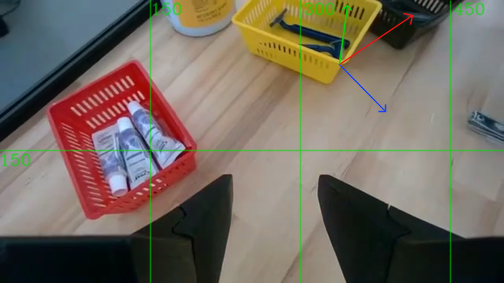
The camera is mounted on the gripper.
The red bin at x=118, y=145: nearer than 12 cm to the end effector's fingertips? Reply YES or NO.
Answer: NO
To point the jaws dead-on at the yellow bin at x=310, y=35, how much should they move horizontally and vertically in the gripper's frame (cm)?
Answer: 6.9 right, 7.7 up
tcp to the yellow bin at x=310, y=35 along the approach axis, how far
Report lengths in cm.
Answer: 29.3
